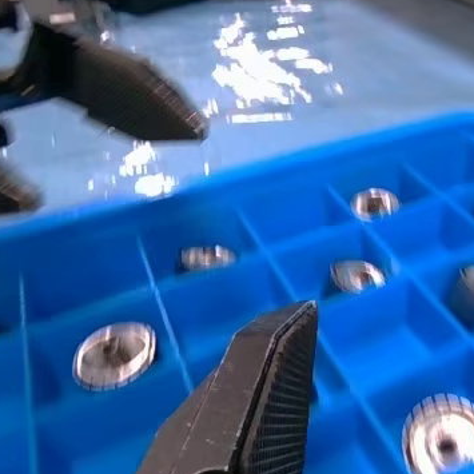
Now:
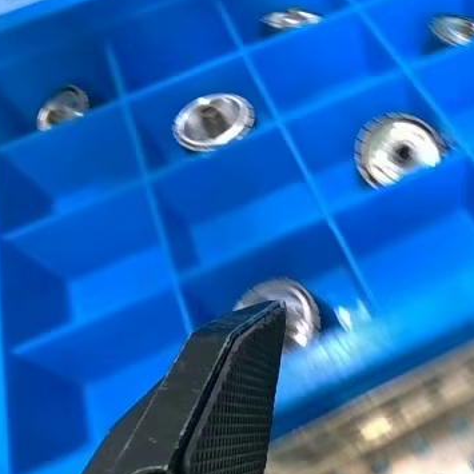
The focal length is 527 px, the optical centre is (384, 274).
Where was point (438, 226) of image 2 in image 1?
[330, 465]
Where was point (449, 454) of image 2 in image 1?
out of view
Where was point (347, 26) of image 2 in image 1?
[256, 269]
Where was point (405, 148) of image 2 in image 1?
hidden
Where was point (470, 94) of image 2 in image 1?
[365, 332]
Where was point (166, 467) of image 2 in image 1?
on the gripper
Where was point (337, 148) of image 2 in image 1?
hidden
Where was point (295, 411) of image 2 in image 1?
out of view
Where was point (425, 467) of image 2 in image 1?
out of view
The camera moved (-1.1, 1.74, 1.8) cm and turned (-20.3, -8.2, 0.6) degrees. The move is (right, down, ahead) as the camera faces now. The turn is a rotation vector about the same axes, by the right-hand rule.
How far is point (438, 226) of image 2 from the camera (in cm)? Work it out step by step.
Match in image 1: (330, 465)
Lens distortion: small
Corrected for the turn = (330, 465) rotated by (20.3, 8.2, -0.6) degrees = (408, 270)
Disparity in y = 270 - 226 = 44 px
Pixels from centre = 270 - 274 = -4 px
Depth = (focal length · move down - pixels from centre · move ahead) / disparity = (527 · 1.74 - (-4) · 1.8) / 44 = (916.98 - (-7.2)) / 44 = 924.18 / 44 = 21.0 cm
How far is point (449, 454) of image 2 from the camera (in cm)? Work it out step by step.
Match in image 1: out of view, so can't triangulate
Depth by eye ≈ 17.4 cm
